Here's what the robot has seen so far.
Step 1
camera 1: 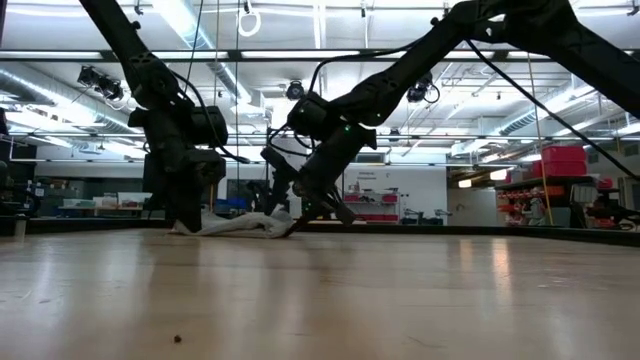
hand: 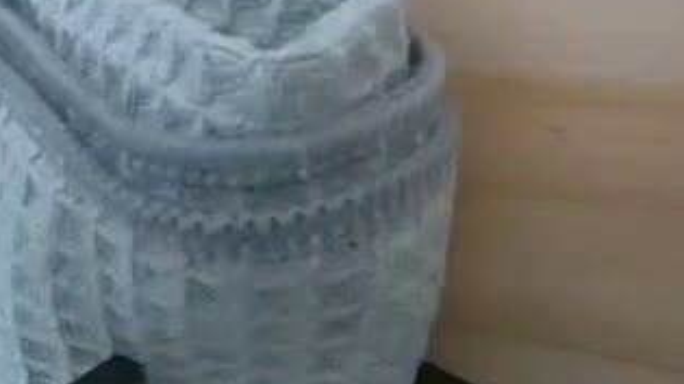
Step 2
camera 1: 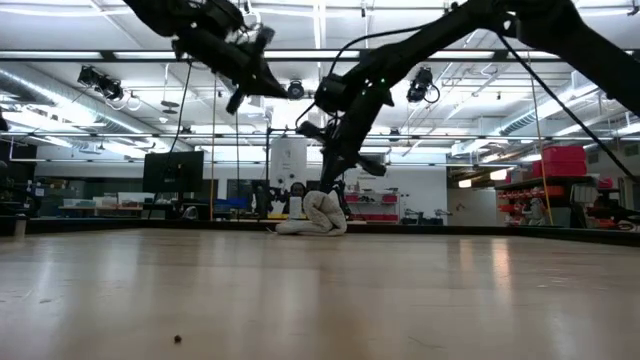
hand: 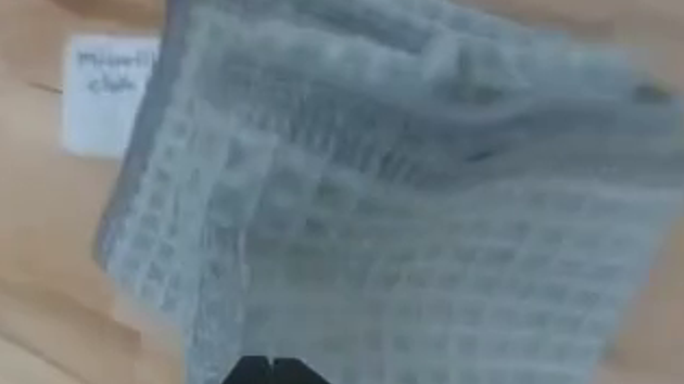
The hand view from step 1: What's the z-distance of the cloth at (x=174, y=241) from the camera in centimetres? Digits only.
9.1
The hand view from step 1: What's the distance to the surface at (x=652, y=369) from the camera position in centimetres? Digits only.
9.6
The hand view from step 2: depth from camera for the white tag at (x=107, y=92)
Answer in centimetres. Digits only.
22.5
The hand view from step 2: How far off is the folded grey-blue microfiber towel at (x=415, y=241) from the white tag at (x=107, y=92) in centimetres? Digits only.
11.1
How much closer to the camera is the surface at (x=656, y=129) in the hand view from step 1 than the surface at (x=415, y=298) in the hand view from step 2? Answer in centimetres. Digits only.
10.2
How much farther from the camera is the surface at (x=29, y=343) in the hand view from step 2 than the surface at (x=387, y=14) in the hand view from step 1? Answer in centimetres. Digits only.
15.2
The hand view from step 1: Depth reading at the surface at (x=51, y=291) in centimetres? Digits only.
10.5
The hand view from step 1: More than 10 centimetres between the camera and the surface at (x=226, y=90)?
no
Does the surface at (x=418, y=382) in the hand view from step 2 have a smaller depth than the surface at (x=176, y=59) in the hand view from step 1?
no
